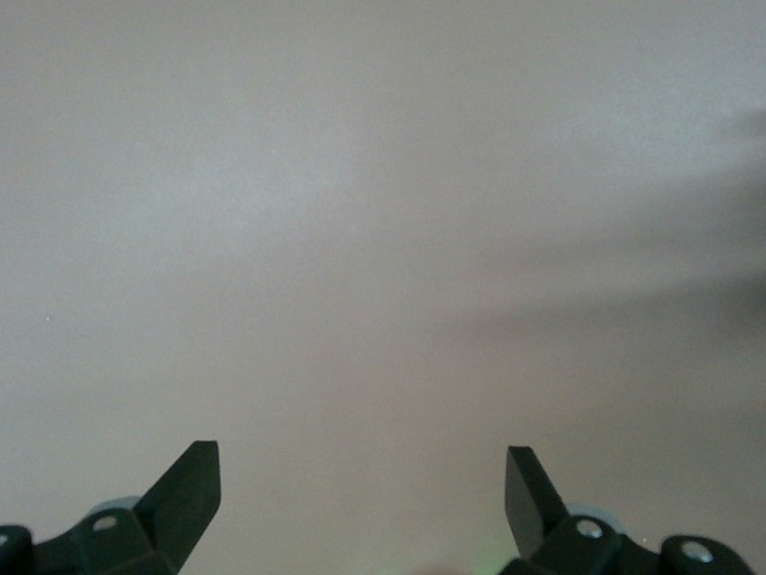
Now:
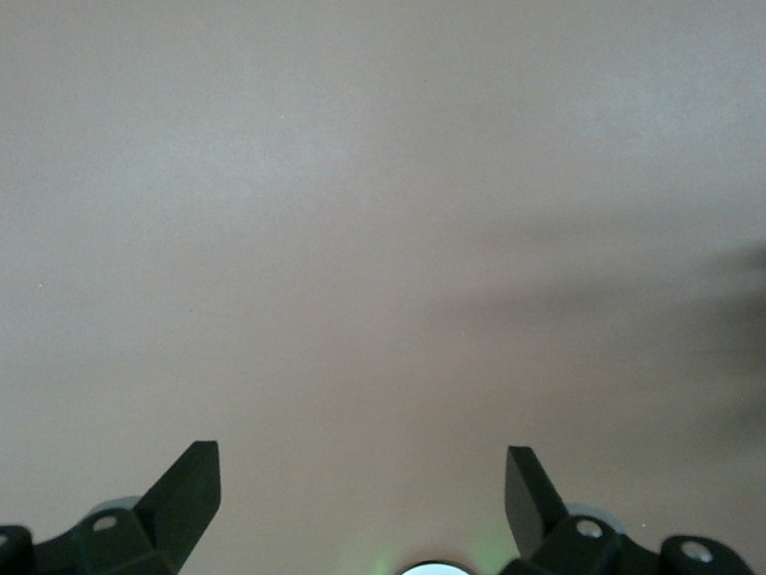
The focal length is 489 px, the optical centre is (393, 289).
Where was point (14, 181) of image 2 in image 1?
[22, 221]
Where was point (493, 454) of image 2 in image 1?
[496, 471]
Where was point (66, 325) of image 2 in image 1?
[71, 357]
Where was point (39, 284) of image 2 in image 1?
[46, 319]
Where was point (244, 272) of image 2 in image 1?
[241, 300]
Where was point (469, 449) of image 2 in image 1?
[467, 467]
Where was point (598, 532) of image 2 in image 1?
on the gripper
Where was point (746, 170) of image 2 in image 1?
[721, 185]
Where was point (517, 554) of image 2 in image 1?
on the gripper
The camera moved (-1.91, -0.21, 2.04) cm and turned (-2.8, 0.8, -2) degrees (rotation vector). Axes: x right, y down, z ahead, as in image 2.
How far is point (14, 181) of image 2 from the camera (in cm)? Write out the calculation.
Match in image 1: (22, 221)
Lens distortion: small
Without the rotation = (22, 221) rotated by (2.8, -0.8, 2) degrees = (11, 182)
Shift in x = 11 - 14 = -3 px, too small to triangulate
Depth: about 60.1 cm
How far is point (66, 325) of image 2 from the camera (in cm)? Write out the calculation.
Match in image 1: (71, 357)
Lens distortion: small
Without the rotation = (71, 357) rotated by (2.8, -0.8, 2) degrees = (61, 322)
Shift in x = 61 - 66 = -5 px, too small to triangulate
Depth: about 63.8 cm
